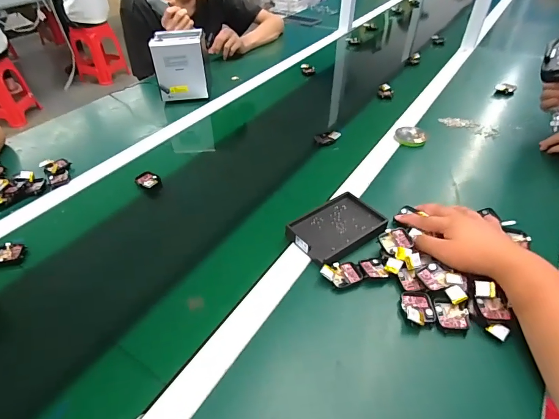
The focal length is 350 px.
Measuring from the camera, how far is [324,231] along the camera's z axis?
53.9 centimetres

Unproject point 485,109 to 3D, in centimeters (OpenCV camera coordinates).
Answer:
(115.6, -55.9, 204.3)

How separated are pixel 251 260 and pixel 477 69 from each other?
6.620 ft

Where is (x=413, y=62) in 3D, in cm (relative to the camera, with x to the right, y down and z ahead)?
(42.0, -46.1, 113.8)

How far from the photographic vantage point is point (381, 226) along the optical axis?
52.4 centimetres

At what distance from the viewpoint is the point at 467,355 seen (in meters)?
0.417

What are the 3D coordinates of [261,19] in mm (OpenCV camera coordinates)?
(-71, -719, 1349)

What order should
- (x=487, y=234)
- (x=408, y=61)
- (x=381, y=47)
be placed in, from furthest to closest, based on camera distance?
(x=381, y=47) > (x=408, y=61) > (x=487, y=234)

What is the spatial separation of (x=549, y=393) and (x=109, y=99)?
1.042 meters

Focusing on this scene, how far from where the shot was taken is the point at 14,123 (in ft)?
7.439

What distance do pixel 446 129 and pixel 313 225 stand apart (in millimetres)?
434

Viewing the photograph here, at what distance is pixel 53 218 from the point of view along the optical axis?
1.924 ft

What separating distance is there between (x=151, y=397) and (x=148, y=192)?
0.383 m

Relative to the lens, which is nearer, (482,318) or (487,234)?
(482,318)

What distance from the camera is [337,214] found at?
569 millimetres

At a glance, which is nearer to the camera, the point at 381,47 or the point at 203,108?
the point at 203,108

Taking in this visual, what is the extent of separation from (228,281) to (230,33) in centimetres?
91.2

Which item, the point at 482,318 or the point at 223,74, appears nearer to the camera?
the point at 482,318

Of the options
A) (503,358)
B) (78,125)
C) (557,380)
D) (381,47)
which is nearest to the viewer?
(557,380)

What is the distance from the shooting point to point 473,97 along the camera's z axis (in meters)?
2.022

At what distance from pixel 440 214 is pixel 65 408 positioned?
1.813 feet

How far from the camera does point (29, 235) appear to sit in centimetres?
54.6

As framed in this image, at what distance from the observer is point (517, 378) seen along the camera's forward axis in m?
0.396
